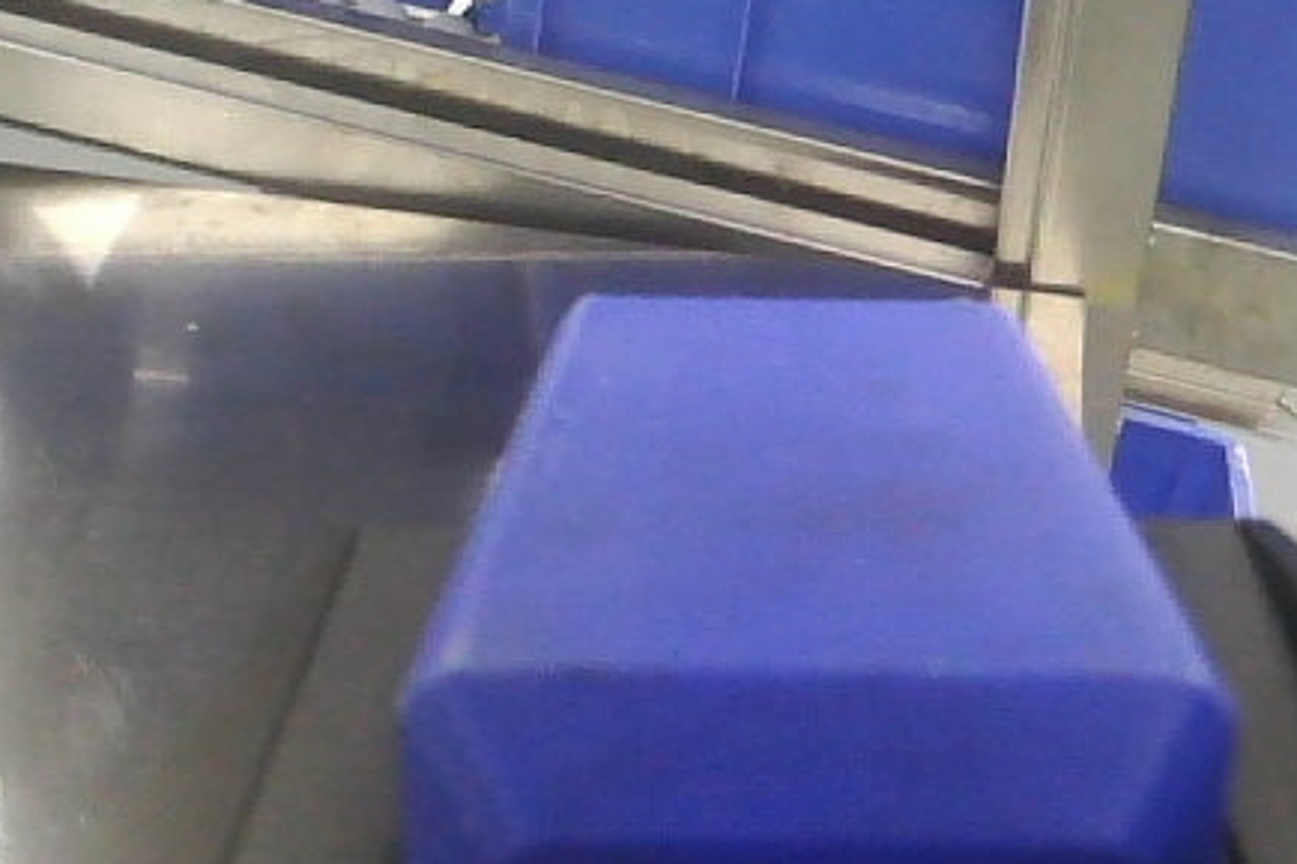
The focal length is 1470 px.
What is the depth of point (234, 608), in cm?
45.1
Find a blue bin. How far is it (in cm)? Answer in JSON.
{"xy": [814, 683], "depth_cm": 7.4}
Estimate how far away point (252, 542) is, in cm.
47.8
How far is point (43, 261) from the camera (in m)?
0.623
